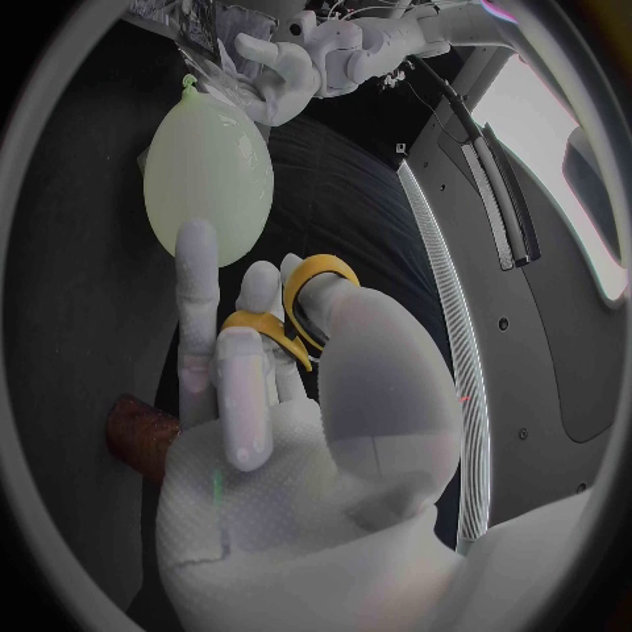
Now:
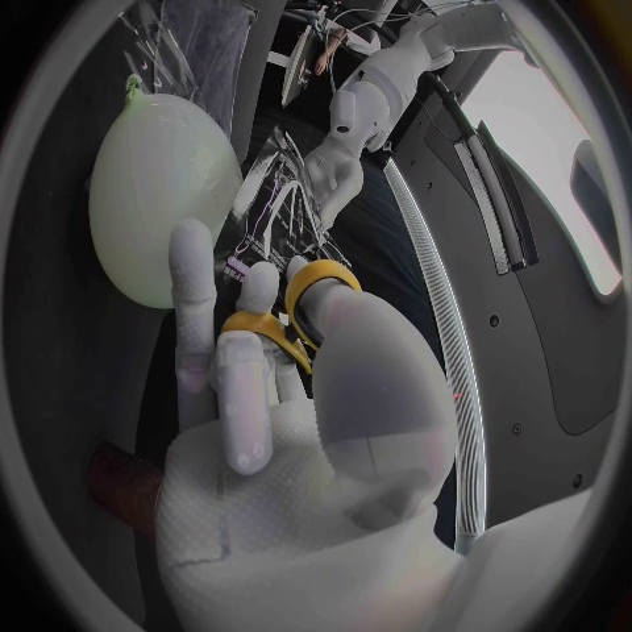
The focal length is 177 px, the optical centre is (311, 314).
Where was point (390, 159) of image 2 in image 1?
[403, 161]
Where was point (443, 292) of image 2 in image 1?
[453, 294]
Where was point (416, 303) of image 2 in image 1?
[427, 305]
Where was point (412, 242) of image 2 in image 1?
[424, 244]
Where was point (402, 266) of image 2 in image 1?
[413, 267]
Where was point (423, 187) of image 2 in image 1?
[435, 189]
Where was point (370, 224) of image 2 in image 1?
[383, 224]
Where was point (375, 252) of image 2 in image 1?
[387, 251]
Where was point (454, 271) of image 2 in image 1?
[465, 274]
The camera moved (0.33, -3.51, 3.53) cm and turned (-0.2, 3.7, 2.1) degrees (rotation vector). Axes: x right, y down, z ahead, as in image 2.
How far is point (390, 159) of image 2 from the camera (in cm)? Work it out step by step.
In image 1: (403, 161)
Lens distortion: too large to triangulate
Depth by eye ≈ 213.6 cm
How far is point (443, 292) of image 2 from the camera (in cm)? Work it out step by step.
In image 1: (453, 294)
Lens distortion: too large to triangulate
Depth by eye ≈ 131.9 cm
